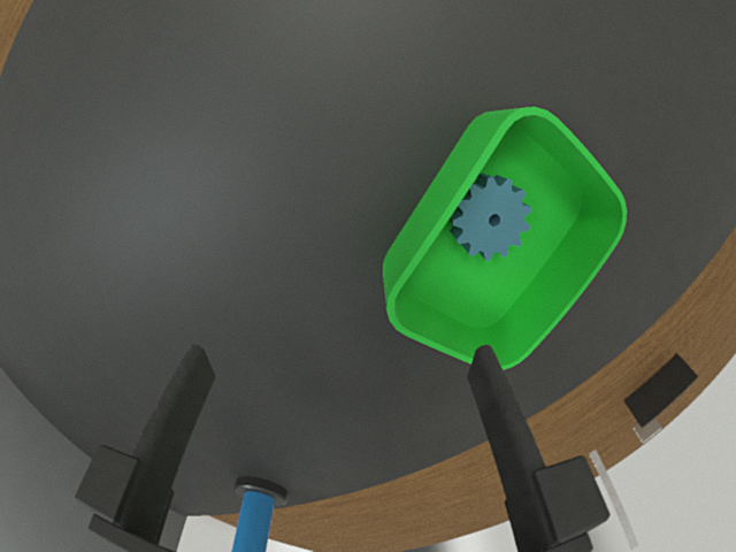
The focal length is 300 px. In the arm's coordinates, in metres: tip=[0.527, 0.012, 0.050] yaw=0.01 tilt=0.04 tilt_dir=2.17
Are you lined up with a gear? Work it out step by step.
Gear: pixel (481, 211)
Going straight down, the gripper lands at: (349, 256)
Gap right in the image ≈ 0.080 m
Gap up in the image ≈ 0.038 m
Image right, in the arm's axes = (cos(yaw), sin(yaw)) = (cos(0.01), sin(0.01)) = (1.000, 0.010)
Image up, in the arm's axes = (-sin(yaw), cos(yaw)) = (-0.010, 1.000)
Move = gap right × image right + gap up × image up = 0.080 × (1.000, 0.010) + 0.038 × (-0.010, 1.000) = (0.080, 0.039) m
Target = tip + move = (0.527, 0.012) + (0.080, 0.039) = (0.607, 0.051) m
Length of the move = √(0.080² + 0.039²) = 0.089 m
Lined up (within 0.02 m)? 0.089 ≥ 0.02, so no
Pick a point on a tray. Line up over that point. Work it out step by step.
Tray: pixel (531, 274)
Going straight down, the gripper lands at: (349, 256)
Gap right in the image ≈ 0.139 m
Gap up in the image ≈ -0.012 m
Image right, in the arm's axes = (cos(yaw), sin(yaw)) = (cos(0.01), sin(0.01)) = (1.000, 0.010)
Image up, in the arm's axes = (-sin(yaw), cos(yaw)) = (-0.010, 1.000)
Move = gap right × image right + gap up × image up = 0.139 × (1.000, 0.010) + (-0.012) × (-0.010, 1.000) = (0.139, -0.011) m
Target = tip + move = (0.527, 0.012) + (0.139, -0.011) = (0.666, 0.001) m
Length of the move = √(0.139² + (-0.011)²) = 0.139 m
Lined up before the move (within 0.02 m)? 0.139 ≥ 0.02, so no
